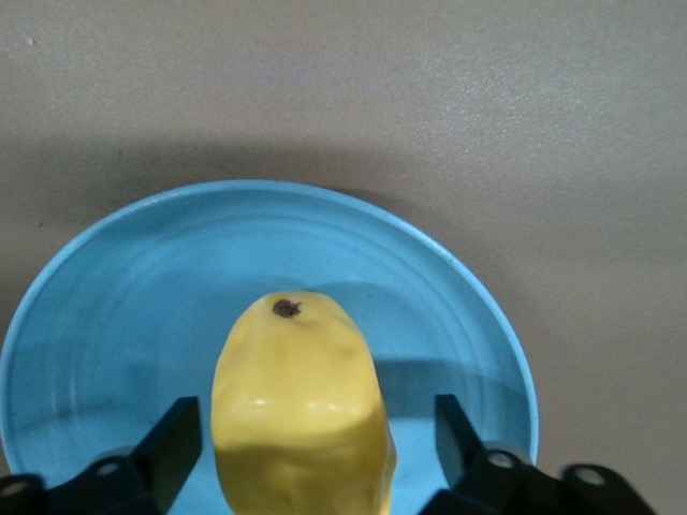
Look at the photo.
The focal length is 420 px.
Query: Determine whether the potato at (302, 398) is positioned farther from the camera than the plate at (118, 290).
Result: No
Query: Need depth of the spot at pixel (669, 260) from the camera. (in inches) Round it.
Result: It's about 6 in away.
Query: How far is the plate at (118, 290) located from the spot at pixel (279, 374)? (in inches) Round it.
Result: Looks like 3 in.
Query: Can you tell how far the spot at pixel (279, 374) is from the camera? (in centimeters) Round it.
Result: 10 cm or so.
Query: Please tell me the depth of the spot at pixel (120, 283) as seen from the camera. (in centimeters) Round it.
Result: The camera is 15 cm from the spot at pixel (120, 283).
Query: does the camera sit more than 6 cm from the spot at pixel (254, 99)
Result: Yes
